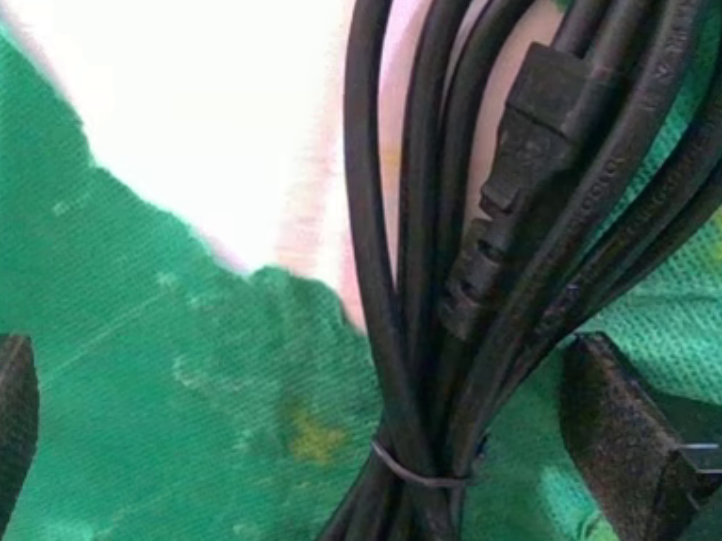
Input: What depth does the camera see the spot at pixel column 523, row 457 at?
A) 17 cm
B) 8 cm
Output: A) 17 cm
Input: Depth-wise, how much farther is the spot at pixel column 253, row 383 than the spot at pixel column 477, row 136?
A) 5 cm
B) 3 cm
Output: B) 3 cm
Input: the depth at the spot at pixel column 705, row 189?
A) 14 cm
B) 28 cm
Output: A) 14 cm
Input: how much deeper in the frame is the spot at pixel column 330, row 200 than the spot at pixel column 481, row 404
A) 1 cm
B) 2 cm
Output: B) 2 cm
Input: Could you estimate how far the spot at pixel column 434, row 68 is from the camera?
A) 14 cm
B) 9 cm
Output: A) 14 cm
